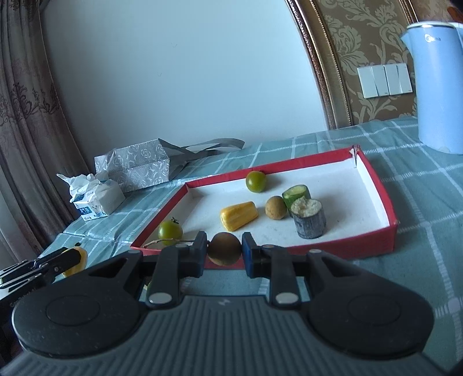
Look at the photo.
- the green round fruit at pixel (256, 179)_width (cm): 3.2
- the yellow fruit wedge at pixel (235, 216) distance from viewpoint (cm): 26.9
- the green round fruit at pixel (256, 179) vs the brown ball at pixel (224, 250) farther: green round fruit
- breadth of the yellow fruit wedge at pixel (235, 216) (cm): 2.9
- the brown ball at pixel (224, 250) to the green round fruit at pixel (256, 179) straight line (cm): 22.0
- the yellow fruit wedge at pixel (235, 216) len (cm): 4.9
